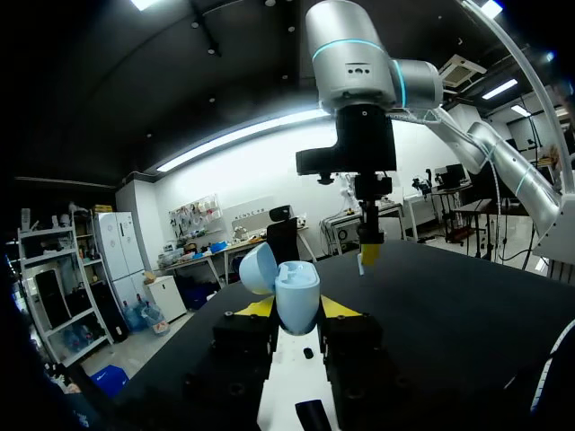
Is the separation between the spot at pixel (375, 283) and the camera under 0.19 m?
no
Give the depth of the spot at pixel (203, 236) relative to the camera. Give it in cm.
312.7 cm
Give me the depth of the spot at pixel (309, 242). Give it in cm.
310.3 cm
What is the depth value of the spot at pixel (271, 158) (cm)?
314.5 cm
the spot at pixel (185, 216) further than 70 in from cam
yes
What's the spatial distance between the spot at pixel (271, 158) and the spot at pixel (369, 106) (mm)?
3215 mm
